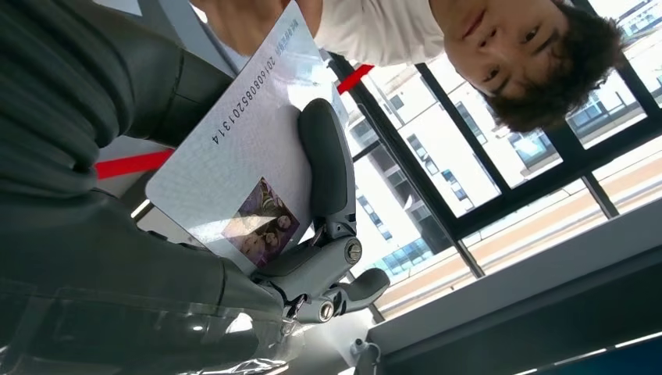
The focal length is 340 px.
Tell me the distance from the viewpoint to the spot at pixel (347, 66). I need it in m.
Approx. 3.02 meters.
